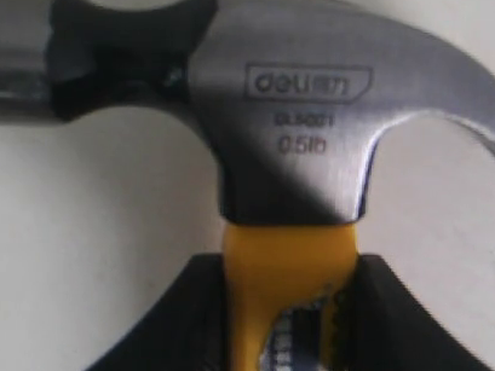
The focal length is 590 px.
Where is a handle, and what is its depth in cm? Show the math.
Position in the image: (288, 274)
Edge pixels: (229, 340), (344, 340)
Size in the image = 344 − 229 = 115 px
Physical size ≈ 2.0 cm
Distance from the camera = focal length × physical size ÷ size in the image = 590 × 2.0 ÷ 115 = 10.3 cm
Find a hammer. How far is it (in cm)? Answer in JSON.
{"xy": [291, 83], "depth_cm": 8.6}
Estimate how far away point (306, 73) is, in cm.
8.6
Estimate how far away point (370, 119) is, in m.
0.090
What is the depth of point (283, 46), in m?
0.085
